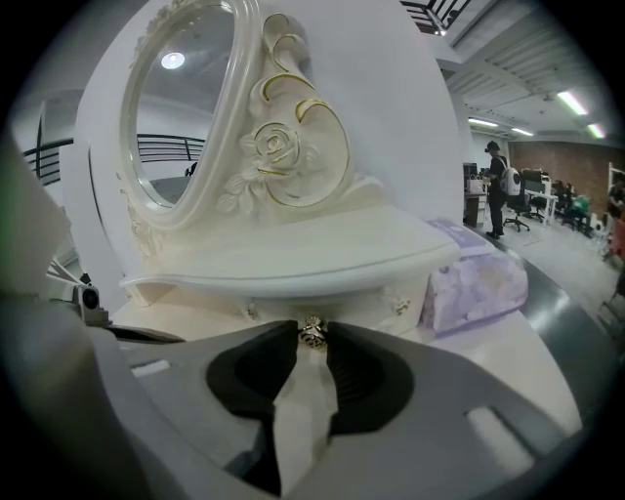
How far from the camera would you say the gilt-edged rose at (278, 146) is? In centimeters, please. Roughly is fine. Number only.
15
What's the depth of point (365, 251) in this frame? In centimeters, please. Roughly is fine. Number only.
8
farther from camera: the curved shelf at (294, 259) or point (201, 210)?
point (201, 210)
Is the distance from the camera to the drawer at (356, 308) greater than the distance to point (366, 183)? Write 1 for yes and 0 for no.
0
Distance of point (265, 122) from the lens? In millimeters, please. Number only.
150
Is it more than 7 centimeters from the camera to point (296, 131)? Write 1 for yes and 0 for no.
1
